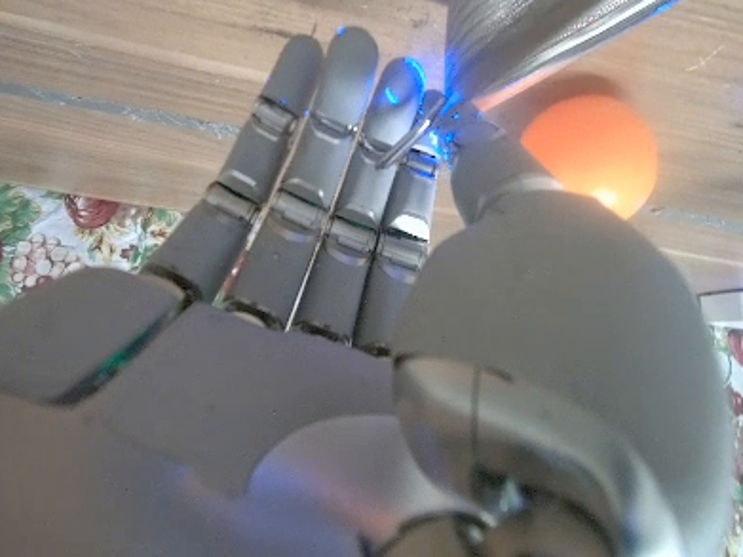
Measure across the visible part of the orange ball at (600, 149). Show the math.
Actual size: about 6.8 cm
Edge pixels: (556, 105), (647, 196)
Size in pixels = sqrt((647 - 556)^2 + (196 - 105)^2) = 129 px
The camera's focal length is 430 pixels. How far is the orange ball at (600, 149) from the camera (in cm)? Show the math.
Depth = focal length * actual size / size in pixels = 430 * 6.8 / 129 = 22.7 cm
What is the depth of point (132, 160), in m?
0.41
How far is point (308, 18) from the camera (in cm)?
21.6
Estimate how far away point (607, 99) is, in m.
0.23
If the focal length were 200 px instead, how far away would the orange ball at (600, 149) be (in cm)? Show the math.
Depth = focal length * actual size / size in pixels = 200 * 6.8 / 129 = 10.5 cm
